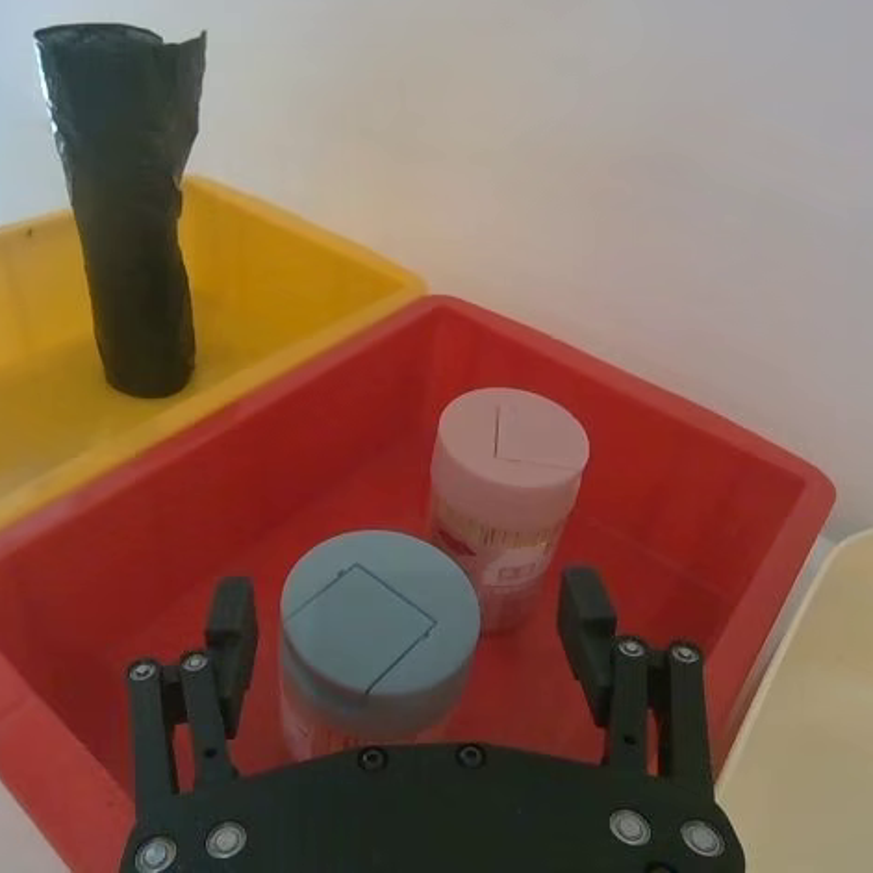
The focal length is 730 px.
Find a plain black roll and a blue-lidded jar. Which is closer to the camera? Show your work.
Plain black roll: at (141, 206), depth ≈ 29.7 cm
Blue-lidded jar: at (377, 640), depth ≈ 16.9 cm
Depths: 16.9 < 29.7
Closer to the camera: blue-lidded jar
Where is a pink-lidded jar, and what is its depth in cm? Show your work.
Pixel: (506, 486)
Opposite edges: (431, 484), (561, 527)
Apparent span = √((561 - 431)² + (527 - 484)²) = 137 px
Real span ≈ 4.4 cm
Depth = focal length · real span / apparent span = 730 · 4.4 / 137 = 23.4 cm
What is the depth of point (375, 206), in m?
0.429
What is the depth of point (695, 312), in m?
0.333
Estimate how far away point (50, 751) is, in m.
0.158
